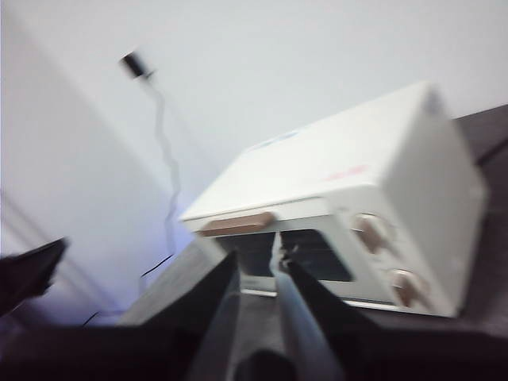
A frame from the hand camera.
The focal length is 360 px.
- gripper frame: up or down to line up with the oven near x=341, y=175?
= down
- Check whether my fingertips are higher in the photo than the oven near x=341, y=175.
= no
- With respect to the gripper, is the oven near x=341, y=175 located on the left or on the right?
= right
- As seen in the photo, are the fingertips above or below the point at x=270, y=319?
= above
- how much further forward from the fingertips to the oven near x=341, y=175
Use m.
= 0.211
